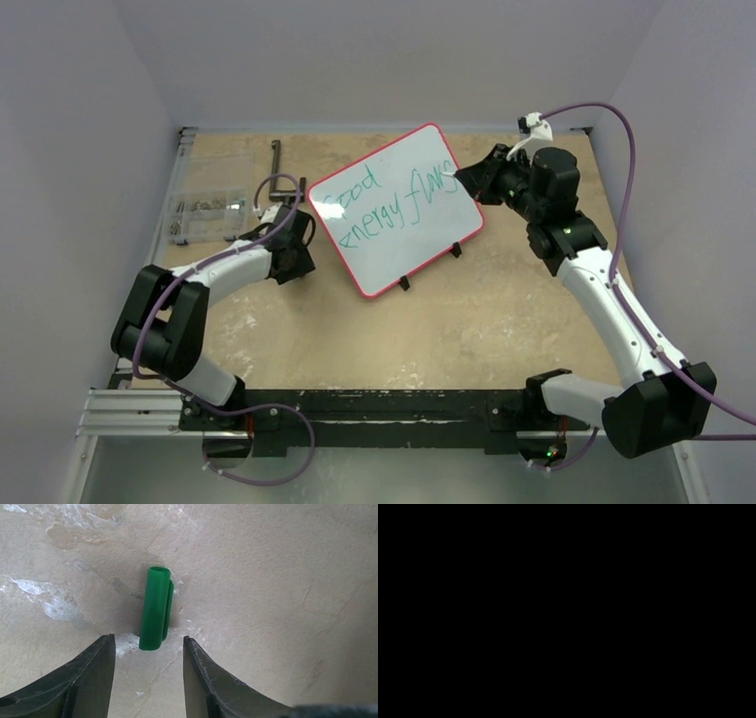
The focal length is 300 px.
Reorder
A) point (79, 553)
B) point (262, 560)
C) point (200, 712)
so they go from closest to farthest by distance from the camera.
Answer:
point (200, 712) < point (79, 553) < point (262, 560)

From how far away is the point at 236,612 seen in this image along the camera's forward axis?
169 millimetres

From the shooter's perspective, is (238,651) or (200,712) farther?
(238,651)

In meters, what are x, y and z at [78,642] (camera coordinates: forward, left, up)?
(0.154, 0.058, -0.016)

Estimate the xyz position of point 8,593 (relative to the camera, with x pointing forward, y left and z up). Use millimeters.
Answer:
(136, 86, 8)

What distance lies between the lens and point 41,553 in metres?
0.13

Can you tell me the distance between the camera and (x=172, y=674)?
0.575ft

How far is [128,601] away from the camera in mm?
152

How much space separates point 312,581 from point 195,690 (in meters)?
0.11

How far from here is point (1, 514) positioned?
123 millimetres

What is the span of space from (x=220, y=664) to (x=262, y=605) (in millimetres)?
41

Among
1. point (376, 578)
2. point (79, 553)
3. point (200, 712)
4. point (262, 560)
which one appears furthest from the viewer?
point (376, 578)

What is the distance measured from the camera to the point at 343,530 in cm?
16.5

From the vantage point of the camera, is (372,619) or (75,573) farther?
(372,619)

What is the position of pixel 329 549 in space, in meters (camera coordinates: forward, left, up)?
(0.167, -0.075, 0.033)

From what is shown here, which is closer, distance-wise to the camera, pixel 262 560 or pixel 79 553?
pixel 79 553

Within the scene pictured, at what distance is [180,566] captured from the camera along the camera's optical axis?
0.496 feet

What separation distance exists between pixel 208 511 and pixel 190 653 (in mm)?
70

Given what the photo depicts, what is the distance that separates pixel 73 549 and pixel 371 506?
154 millimetres

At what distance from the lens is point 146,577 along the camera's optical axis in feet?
0.49

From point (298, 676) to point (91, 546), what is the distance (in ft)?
0.48

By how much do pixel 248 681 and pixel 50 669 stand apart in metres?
0.12

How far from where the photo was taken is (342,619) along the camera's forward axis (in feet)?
0.61
